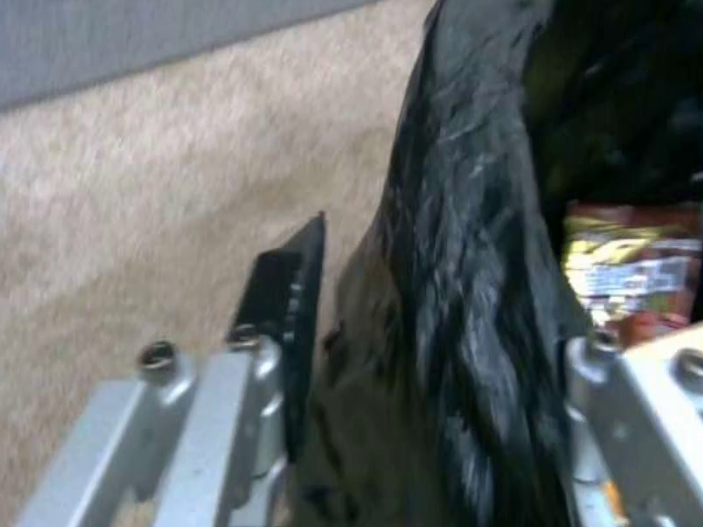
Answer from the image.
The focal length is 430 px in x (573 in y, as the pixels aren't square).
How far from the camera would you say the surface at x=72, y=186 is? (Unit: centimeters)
Looks like 34.6 centimeters.
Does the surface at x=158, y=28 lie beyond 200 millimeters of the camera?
Yes
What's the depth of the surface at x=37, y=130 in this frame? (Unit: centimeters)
The camera is 35.1 centimeters from the surface at x=37, y=130.
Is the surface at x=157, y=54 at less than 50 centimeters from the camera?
Yes
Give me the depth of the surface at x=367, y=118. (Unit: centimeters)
49.8 centimeters or so.
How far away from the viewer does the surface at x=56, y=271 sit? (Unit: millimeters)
Depth: 320 millimeters.
